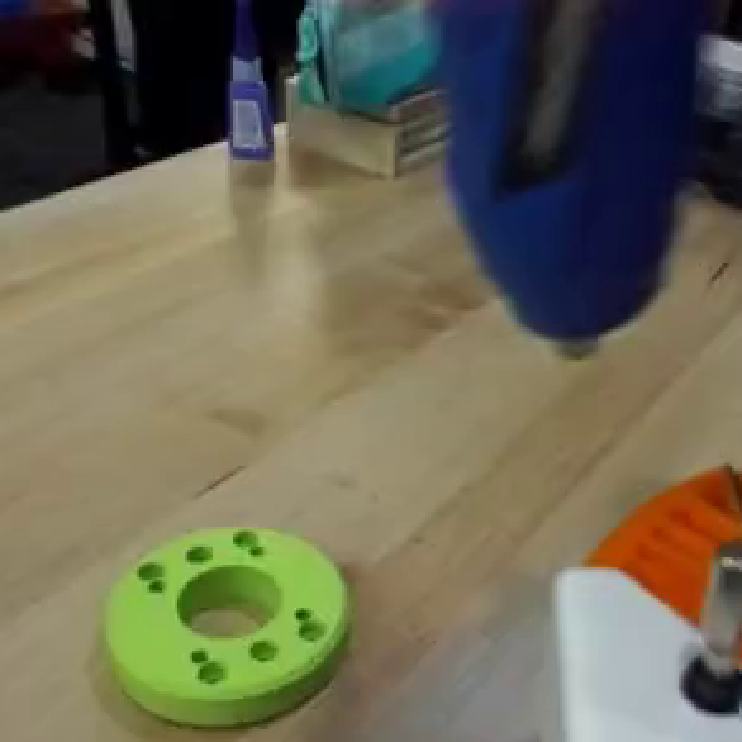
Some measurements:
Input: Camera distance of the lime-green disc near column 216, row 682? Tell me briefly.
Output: Along the camera's viewing axis, the lime-green disc near column 216, row 682 is 13 in out.
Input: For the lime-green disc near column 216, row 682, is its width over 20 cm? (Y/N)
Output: N
